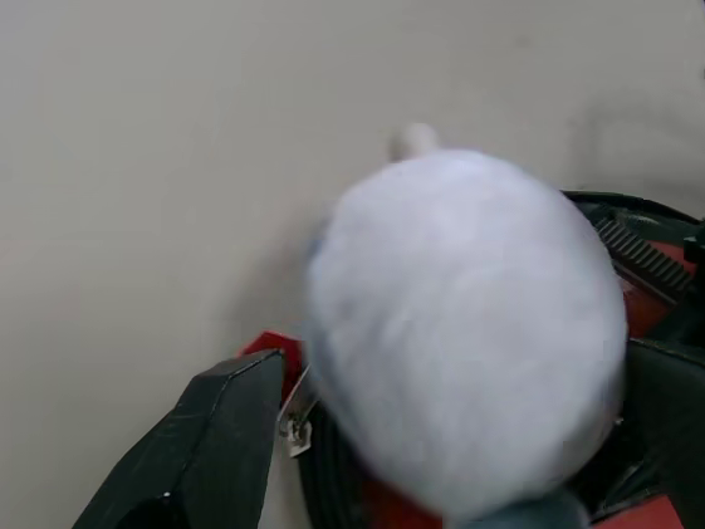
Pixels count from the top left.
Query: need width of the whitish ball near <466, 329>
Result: That'd be about 6.1 centimetres.
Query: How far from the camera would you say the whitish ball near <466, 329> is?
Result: About 8.4 centimetres.
